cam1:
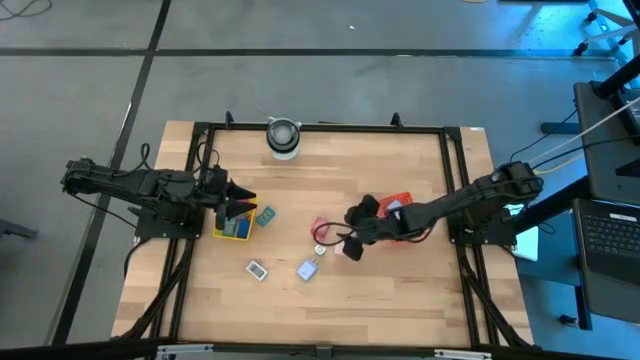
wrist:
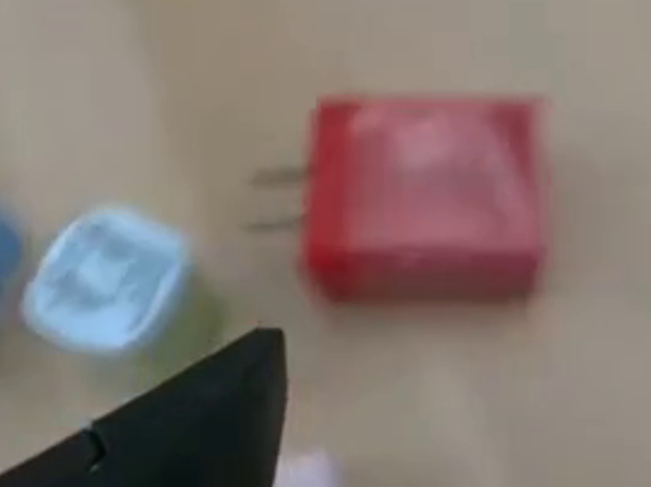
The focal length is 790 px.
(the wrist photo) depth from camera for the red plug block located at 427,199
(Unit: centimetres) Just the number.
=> 18.1
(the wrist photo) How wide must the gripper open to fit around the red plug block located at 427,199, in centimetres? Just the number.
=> 5.5
